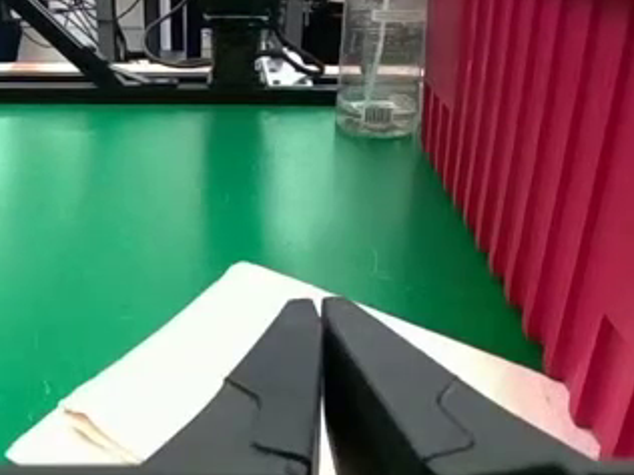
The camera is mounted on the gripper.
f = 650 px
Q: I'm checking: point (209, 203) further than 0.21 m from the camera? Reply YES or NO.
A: YES
